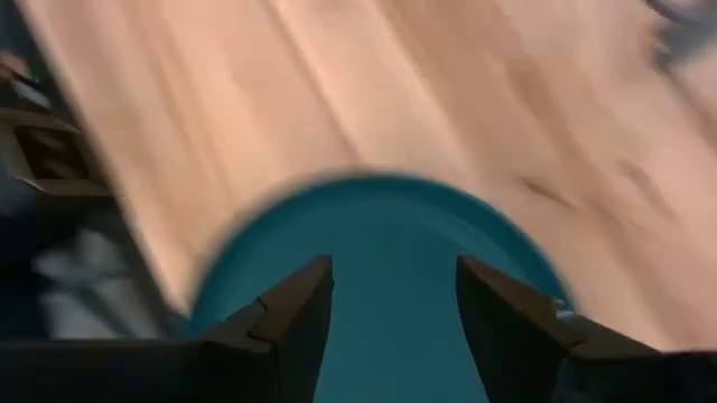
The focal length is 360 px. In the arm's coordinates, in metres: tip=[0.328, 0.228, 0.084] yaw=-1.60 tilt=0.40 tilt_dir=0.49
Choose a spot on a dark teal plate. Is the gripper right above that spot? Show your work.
Dark teal plate: pixel (394, 225)
Where the gripper would land: (414, 235)
Offset right in the image ≈ -0.010 m
Offset up in the image ≈ 0.005 m
Image right, in the arm's axes = (cos(yaw), sin(yaw)) = (cos(-1.60), sin(-1.60)) = (-0.029, -1.000)
Image up, in the arm's axes = (-sin(yaw), cos(yaw)) = (1.000, -0.029)
Move = offset right × image right + offset up × image up = -0.010 × (-0.029, -1.000) + 0.005 × (1.000, -0.029) = (0.005, 0.010) m
Target = tip + move = (0.328, 0.228) + (0.005, 0.010) = (0.333, 0.238) m
Distance to move = √(0.005² + 0.010²) = 0.011 m
Lined up (within 0.02 m)? 0.011 < 0.02, so yes
